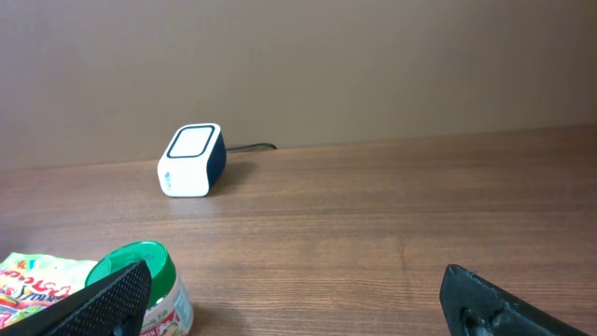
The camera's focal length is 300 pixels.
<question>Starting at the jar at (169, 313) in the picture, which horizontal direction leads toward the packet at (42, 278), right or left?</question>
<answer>Left.</answer>
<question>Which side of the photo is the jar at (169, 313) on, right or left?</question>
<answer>Left.</answer>
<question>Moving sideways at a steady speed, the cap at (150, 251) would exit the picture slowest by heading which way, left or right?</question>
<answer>Right.</answer>
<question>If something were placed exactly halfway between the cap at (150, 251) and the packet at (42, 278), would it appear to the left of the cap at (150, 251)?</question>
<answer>Yes.</answer>
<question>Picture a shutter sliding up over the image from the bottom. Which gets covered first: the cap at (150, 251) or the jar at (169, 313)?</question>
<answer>The jar.</answer>
